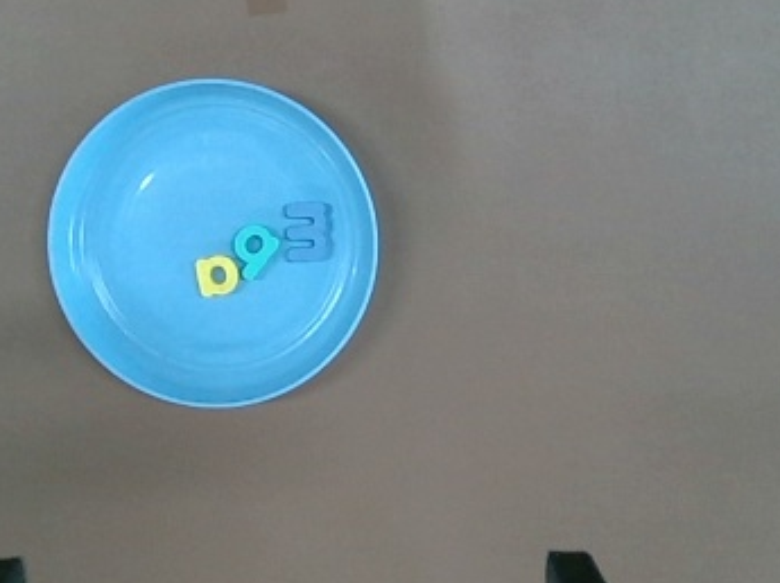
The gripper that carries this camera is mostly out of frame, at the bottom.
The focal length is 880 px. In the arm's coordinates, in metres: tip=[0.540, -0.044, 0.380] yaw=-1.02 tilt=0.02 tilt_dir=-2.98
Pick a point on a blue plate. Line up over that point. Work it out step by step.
Blue plate: at (148, 175)
Where the gripper would land: (335, 274)
Offset right in the picture: about -0.114 m
Offset up in the picture: about 0.064 m
Picture right, in the arm's axes = (cos(yaw), sin(yaw)) = (cos(-1.02), sin(-1.02)) = (0.523, -0.852)
Picture up, in the arm's axes = (-sin(yaw), cos(yaw)) = (0.852, 0.523)
Move = offset right * picture right + offset up * picture up = -0.114 * (0.523, -0.852) + 0.064 * (0.852, 0.523) = (-0.005, 0.131) m
Target = tip + move = (0.540, -0.044) + (-0.005, 0.131) = (0.535, 0.087) m
Distance to move = sqrt((-0.005)^2 + 0.131^2) = 0.131 m
Lined up already (within 0.02 m)? 0.131 >= 0.02, so no
